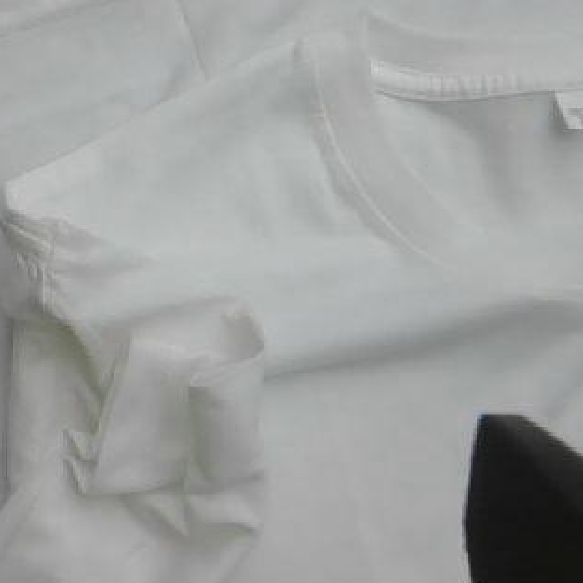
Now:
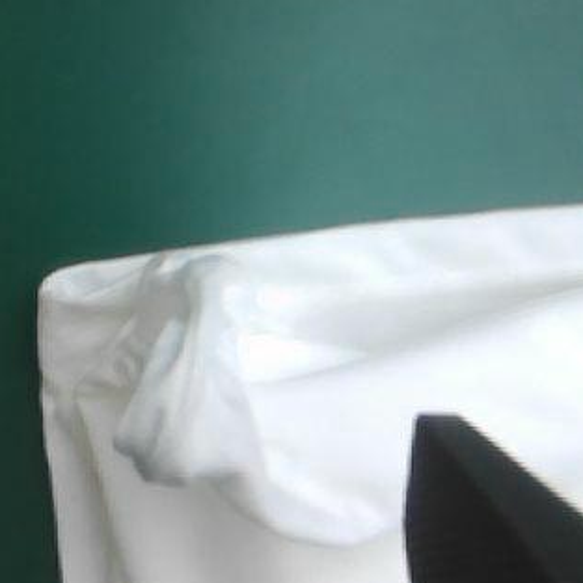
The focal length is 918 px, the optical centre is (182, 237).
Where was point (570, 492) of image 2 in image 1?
[112, 186]
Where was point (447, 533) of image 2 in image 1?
on the gripper
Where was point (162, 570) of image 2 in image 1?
out of view
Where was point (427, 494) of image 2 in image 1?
on the gripper
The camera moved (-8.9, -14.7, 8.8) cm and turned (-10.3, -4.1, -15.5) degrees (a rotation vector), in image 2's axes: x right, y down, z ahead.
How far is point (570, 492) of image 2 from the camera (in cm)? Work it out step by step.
Same point in image 1: (112, 186)
Lens distortion: small
Corrected for the turn = (112, 186) rotated by (10.3, 4.1, 15.5) degrees = (215, 11)
Shift in y = 11 - 492 = -481 px
Pixels from centre = 11 - 237 = -226 px
Depth = (focal length · move down - pixels from centre · move ahead) / shift = (918 · (-14.7) - (-226) · 8.8) / (-481) = (-13494.6 - (-1988.8)) / (-481) = -11505.8 / (-481) = 23.9 cm
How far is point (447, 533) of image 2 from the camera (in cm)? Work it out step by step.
Same point in image 1: it moves with the camera, so can't triangulate
Depth by eye ≈ 10.4 cm
